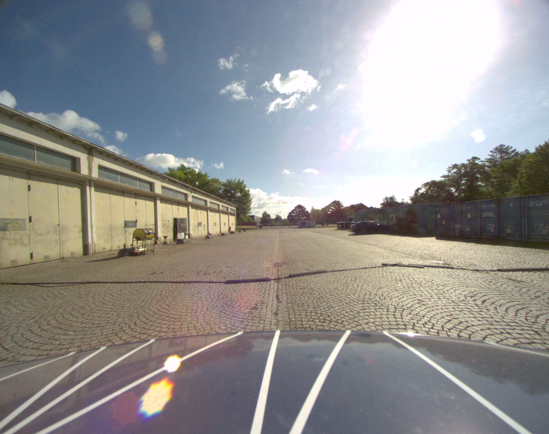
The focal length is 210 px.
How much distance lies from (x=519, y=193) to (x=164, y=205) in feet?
170

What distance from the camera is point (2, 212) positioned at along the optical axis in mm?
7571

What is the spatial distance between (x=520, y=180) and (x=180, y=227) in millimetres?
47762

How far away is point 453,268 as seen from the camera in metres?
7.28

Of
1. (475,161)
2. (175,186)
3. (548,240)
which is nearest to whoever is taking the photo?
(548,240)

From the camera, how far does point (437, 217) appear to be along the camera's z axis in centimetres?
1742

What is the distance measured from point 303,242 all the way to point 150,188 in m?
12.9

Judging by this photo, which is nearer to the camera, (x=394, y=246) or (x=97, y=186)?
(x=97, y=186)

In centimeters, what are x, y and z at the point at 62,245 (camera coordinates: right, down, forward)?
(-947, 129, 949)

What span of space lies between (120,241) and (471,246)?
20587 millimetres

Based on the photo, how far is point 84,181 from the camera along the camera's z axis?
10.6 metres

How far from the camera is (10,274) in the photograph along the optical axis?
24.2 ft

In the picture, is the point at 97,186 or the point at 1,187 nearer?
the point at 1,187

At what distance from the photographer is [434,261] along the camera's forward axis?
8295 millimetres

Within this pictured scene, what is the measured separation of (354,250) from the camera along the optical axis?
1170 centimetres

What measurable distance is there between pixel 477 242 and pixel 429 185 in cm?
3991

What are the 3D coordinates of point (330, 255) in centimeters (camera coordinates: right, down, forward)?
(281, 195, 1031)

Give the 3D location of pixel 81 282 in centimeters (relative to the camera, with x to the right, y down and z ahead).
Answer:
(-561, 192, 610)

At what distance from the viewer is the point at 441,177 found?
43.7 metres

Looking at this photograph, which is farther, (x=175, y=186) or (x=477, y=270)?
(x=175, y=186)

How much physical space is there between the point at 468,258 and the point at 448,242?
5936mm

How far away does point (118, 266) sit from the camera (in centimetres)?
835

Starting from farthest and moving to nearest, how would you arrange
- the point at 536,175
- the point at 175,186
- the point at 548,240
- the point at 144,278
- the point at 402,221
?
the point at 536,175, the point at 402,221, the point at 175,186, the point at 548,240, the point at 144,278
